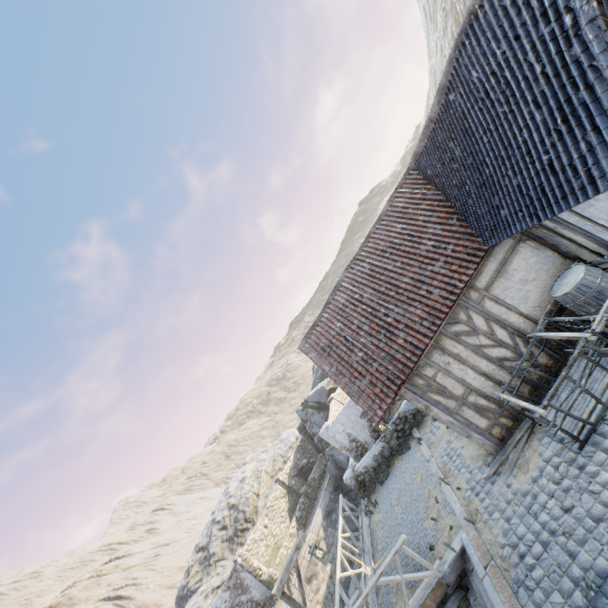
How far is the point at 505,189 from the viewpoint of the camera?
247 inches

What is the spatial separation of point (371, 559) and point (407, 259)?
33.4 feet

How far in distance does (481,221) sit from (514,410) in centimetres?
483

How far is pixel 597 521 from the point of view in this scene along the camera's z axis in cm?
487

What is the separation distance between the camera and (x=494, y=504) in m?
6.97

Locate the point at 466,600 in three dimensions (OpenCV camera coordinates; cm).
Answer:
(386, 704, 721)

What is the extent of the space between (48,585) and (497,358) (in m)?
91.8

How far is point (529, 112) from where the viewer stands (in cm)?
501

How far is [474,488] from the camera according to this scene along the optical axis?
7.87 metres

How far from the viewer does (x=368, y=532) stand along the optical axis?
1191 centimetres

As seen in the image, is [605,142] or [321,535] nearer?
[605,142]

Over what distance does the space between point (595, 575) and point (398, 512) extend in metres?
7.12

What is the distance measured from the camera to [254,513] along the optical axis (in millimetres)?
26578

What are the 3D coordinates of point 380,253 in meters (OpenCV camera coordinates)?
(2.62, -1.74, 10.40)

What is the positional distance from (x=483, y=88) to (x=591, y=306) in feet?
16.8

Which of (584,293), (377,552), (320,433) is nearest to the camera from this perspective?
(584,293)

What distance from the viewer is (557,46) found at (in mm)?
4156

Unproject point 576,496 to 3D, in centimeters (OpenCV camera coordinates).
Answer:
(483, 341, 539)

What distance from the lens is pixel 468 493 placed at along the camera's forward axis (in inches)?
313

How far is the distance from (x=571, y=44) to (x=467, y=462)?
30.6 feet

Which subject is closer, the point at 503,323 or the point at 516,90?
the point at 516,90

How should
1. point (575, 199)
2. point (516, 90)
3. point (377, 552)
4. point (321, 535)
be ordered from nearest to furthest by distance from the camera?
point (575, 199)
point (516, 90)
point (377, 552)
point (321, 535)

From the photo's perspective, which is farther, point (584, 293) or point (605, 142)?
point (584, 293)
